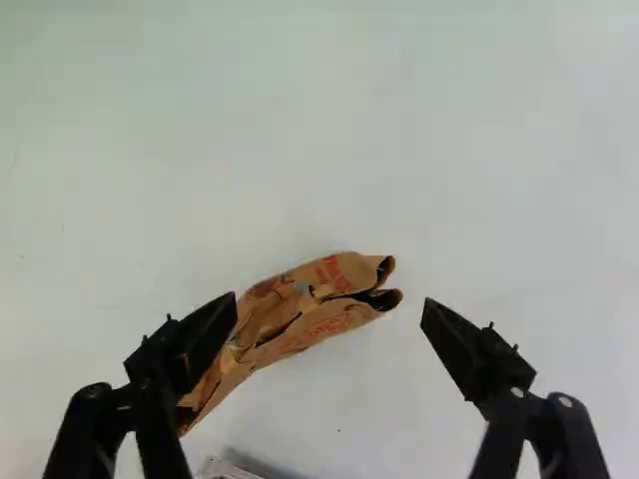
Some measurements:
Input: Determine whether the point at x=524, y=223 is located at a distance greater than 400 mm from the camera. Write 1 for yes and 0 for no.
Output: 1
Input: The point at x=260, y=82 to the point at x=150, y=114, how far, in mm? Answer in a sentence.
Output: The actual distance between the point at x=260, y=82 and the point at x=150, y=114 is close to 327 mm.
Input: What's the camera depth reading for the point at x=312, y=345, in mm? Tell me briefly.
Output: The depth of the point at x=312, y=345 is 630 mm.
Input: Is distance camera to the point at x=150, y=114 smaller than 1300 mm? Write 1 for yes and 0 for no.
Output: 1
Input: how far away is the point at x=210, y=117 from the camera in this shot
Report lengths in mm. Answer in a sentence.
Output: Along the camera's viewing axis, the point at x=210, y=117 is 673 mm out.
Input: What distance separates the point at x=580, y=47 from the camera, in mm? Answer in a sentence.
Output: The range from the camera to the point at x=580, y=47 is 677 mm.
